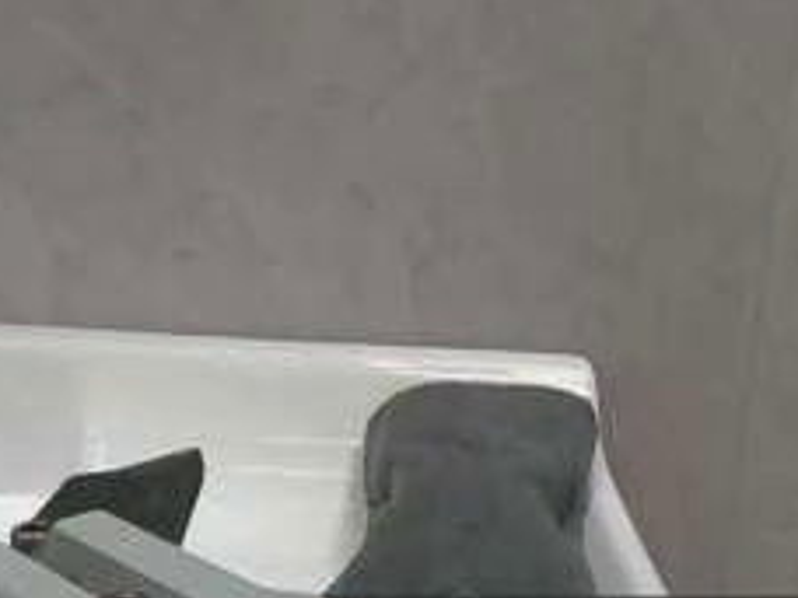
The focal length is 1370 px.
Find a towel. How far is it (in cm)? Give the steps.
Location: (474, 487)
Edges: (362, 489), (589, 489)
Apparent size = 589 - 362 = 227 px
Real size ~ 8.6 cm
Depth = focal length * real size / apparent size = 1370 * 8.6 / 227 = 51.9 cm
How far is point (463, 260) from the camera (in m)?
0.60
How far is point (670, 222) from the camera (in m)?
0.61
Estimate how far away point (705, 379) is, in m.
0.63
